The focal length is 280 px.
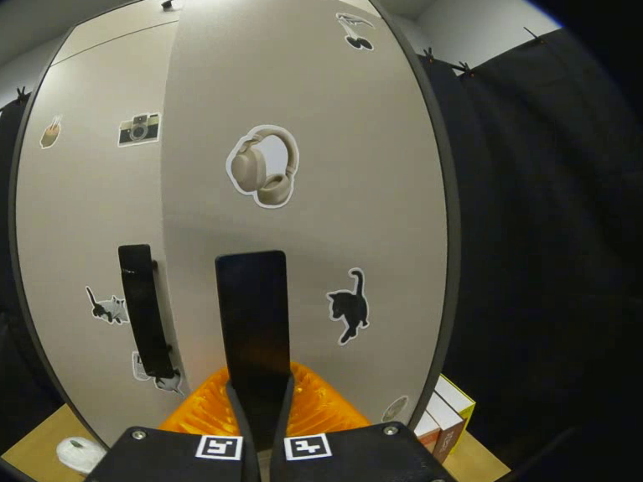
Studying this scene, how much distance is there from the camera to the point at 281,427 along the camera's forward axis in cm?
7.2

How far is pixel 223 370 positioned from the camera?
10.7 centimetres

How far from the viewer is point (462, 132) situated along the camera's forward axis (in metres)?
0.419

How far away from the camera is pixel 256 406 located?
87mm

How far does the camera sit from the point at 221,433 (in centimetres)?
6.6

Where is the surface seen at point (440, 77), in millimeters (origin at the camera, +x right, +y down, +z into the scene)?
(271, -371, 420)

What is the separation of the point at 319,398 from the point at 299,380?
17 mm

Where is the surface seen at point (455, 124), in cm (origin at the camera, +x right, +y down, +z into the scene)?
(26.5, -23.9, 41.7)

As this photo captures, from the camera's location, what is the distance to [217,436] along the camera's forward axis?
5.9 centimetres

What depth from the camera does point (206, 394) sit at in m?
0.089

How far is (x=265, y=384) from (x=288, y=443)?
4.6 cm

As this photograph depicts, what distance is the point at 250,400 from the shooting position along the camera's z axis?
91mm

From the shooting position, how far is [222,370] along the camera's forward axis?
0.107 meters

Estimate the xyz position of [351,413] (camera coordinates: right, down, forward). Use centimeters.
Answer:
(1.6, 7.4, 8.3)
